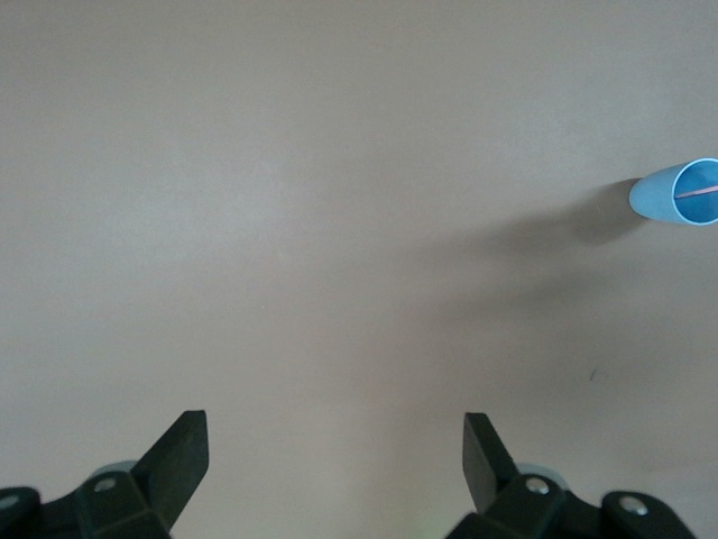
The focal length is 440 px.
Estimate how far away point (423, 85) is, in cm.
59.2
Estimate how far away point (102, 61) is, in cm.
58.6
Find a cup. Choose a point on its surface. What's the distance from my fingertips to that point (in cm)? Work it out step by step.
Where the fingertips would meet: pixel (335, 438), depth ≈ 16.4 cm
Cup: pixel (662, 197), depth ≈ 53.3 cm
Forward = object depth − fingertip depth = 53.3 − 16.4 = 36.9 cm
Right of the fingertips ≈ 38.1 cm
Down from the fingertips ≈ -15.8 cm
Straight-line distance = √(forward² + right² + down²) = √(36.9² + 38.1² + (-15.8)²) = 55.3 cm
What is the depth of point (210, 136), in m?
0.599
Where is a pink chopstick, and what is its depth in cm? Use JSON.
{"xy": [698, 192], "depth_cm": 55.8}
